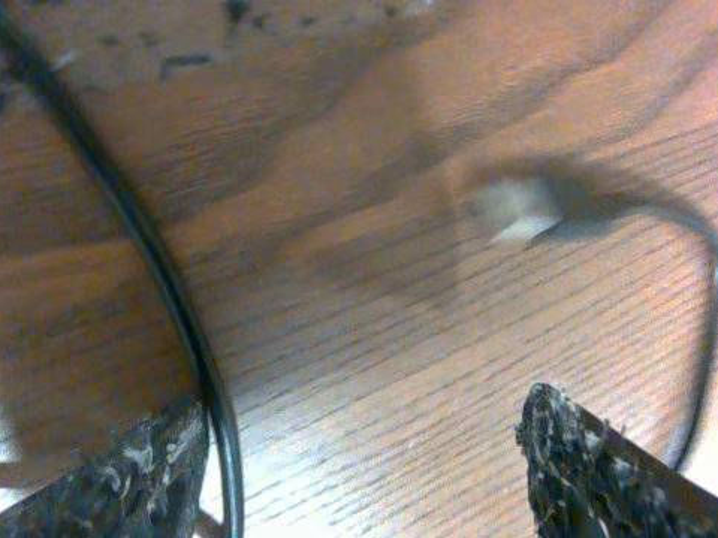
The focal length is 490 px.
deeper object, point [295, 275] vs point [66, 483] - point [295, 275]
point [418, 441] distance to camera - 0.122 metres
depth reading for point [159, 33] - 0.078 metres
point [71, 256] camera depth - 0.081 metres
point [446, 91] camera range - 0.102 metres
